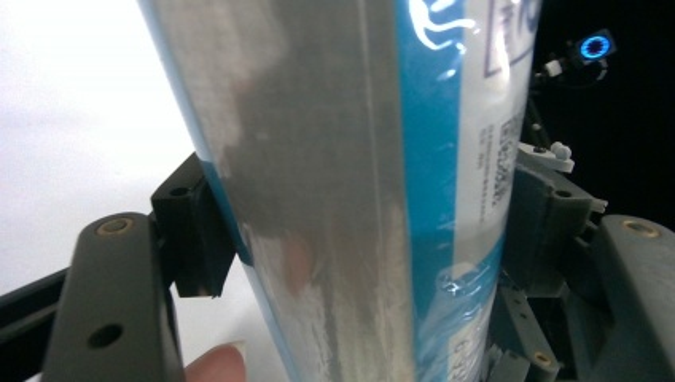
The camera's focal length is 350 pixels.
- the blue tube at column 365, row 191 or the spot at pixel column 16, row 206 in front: the blue tube at column 365, row 191
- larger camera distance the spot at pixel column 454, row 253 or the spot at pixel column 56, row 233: the spot at pixel column 56, row 233
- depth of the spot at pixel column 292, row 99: 2 in
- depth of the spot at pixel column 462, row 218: 3 in
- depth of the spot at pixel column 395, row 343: 3 in
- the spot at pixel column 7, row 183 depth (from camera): 6 in
